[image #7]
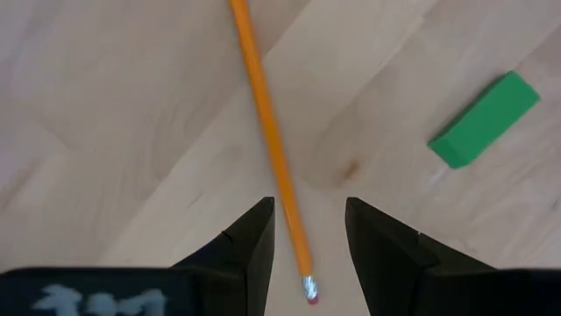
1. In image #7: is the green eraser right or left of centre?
Right
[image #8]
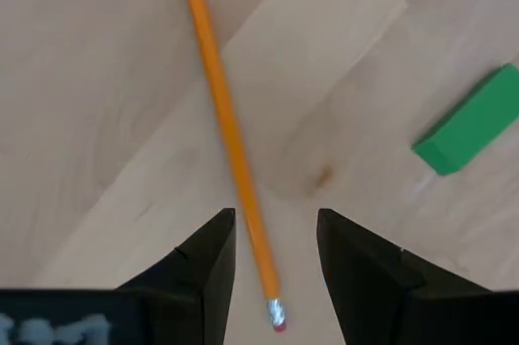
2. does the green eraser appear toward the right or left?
Right
